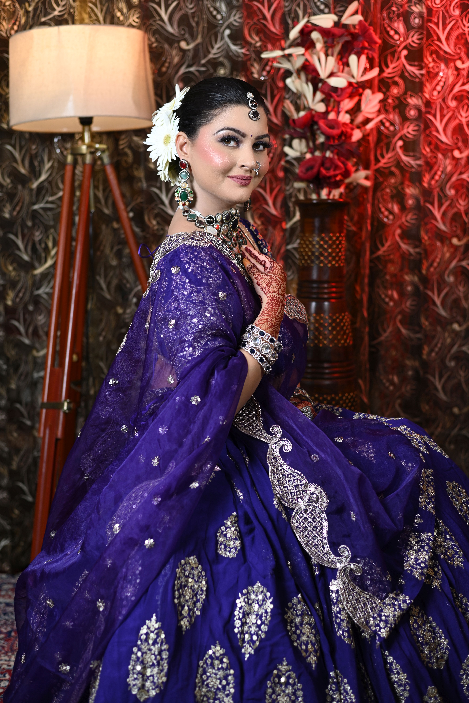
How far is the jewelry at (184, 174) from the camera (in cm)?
178.0
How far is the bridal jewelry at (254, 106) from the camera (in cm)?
177.5
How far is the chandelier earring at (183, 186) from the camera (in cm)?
178.0
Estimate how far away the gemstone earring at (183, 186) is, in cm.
178.0
